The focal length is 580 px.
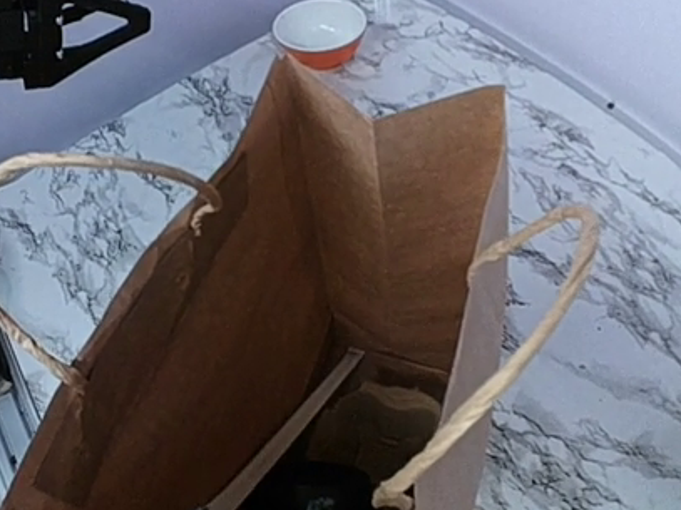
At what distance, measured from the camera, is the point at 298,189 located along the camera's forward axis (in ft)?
0.93

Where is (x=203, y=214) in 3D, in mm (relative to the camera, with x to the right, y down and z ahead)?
(-52, -15, 213)

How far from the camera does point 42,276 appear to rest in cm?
56.4

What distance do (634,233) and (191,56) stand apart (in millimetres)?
626

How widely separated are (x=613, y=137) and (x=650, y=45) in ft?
0.38

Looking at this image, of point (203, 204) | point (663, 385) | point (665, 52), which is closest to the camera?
point (203, 204)

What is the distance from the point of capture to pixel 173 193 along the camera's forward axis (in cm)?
61.6

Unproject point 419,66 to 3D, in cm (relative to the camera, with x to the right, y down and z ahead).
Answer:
(10.4, -23.8, 70.7)

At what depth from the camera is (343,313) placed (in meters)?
0.38

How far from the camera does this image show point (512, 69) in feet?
2.28

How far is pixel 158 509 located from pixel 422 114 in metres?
0.20

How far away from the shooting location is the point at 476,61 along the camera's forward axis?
2.314ft

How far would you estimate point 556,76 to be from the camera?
69.2 centimetres

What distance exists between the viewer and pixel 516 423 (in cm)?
45.6

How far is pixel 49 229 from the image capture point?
23.65 inches

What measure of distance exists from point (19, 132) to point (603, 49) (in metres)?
0.76

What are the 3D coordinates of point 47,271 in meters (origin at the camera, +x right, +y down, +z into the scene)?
(-0.314, 0.019, 0.567)

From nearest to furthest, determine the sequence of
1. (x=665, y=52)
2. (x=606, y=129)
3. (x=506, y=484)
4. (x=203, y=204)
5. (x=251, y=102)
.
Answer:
(x=203, y=204)
(x=506, y=484)
(x=665, y=52)
(x=606, y=129)
(x=251, y=102)

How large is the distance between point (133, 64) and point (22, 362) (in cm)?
43.3

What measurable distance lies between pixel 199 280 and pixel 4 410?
393 mm

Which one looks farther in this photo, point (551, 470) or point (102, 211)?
point (102, 211)

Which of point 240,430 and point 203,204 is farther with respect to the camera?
point 240,430
